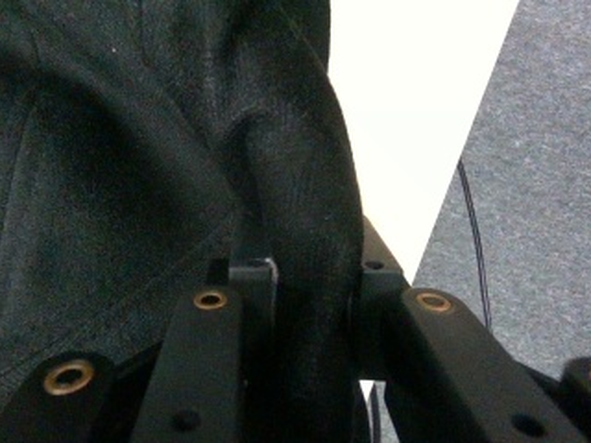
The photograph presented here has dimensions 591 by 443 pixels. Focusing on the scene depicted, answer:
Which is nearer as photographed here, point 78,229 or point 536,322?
point 78,229

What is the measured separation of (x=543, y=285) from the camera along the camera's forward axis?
96.2cm

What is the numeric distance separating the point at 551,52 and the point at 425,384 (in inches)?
43.31

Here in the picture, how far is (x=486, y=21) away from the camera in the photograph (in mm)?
326

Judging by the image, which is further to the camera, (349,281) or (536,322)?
(536,322)

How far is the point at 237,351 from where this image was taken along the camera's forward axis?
0.061m

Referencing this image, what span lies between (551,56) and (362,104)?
2.754 feet

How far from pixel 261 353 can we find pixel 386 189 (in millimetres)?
263

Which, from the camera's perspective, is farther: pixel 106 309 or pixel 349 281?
pixel 106 309

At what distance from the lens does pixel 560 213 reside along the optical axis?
957 mm

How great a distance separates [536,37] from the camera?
0.930 meters

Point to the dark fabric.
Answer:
(96, 185)

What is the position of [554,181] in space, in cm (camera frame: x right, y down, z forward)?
(57.8, -8.9, 95.2)

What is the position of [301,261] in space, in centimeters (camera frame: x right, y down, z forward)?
(0.1, 0.8, 8.3)

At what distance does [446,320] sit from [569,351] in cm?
112.5

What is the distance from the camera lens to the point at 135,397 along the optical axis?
63 millimetres

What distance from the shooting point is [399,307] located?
0.245 feet

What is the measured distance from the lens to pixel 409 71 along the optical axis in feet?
1.066
